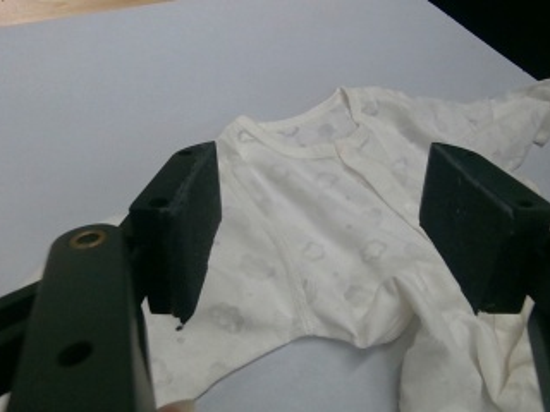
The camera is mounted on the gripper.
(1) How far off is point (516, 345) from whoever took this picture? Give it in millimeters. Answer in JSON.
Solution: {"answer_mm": 227}
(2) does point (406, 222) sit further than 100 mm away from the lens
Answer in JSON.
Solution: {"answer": true}
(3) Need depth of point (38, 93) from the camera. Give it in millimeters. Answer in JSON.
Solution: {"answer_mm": 267}
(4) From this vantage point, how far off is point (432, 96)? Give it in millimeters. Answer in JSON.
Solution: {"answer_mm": 371}
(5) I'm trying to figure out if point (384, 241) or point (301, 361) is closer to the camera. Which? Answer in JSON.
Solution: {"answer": "point (301, 361)"}
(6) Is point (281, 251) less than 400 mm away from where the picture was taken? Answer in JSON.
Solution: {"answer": true}
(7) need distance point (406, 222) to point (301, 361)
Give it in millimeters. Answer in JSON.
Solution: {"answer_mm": 126}
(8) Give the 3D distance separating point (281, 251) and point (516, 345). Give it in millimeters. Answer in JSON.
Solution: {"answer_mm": 162}
